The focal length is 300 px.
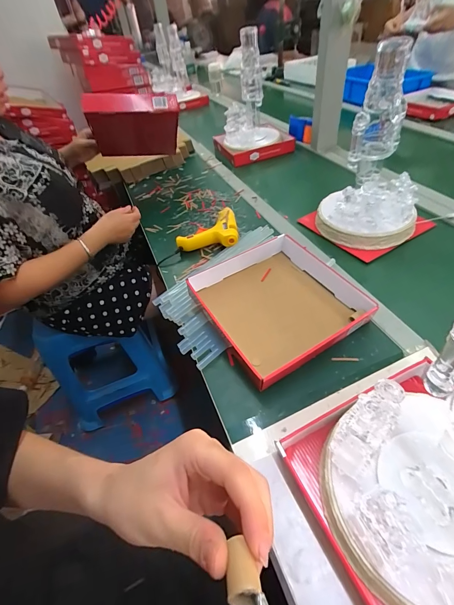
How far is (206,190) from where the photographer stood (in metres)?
0.940

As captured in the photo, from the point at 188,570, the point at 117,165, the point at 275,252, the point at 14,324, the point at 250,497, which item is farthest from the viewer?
the point at 14,324

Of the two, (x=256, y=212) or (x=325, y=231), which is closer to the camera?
(x=325, y=231)

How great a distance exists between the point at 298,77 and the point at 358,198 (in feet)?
5.533

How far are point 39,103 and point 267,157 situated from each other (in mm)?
1047

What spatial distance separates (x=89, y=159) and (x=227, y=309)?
790 millimetres

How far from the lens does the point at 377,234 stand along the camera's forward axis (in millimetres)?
635

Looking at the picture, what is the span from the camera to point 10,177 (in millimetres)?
619

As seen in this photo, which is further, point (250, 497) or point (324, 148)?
point (324, 148)

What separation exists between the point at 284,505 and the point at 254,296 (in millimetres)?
337

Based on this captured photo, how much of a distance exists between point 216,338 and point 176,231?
393 millimetres

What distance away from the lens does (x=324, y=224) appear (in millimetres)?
694

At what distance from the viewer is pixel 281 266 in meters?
0.612

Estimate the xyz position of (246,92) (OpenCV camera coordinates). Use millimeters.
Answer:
(64, -691, 994)

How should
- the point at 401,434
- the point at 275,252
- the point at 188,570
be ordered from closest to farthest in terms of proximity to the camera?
the point at 401,434 → the point at 188,570 → the point at 275,252

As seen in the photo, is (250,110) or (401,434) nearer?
(401,434)

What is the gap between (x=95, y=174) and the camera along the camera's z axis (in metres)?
1.072

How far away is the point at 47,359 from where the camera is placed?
1.035 m

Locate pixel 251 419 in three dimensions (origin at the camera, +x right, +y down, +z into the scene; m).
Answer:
(0.034, 0.164, 0.422)

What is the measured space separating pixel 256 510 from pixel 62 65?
1693mm

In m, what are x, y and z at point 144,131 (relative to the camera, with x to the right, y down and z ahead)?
(-0.229, -0.473, 0.833)

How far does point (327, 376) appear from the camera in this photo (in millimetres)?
454

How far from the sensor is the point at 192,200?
90.7 cm
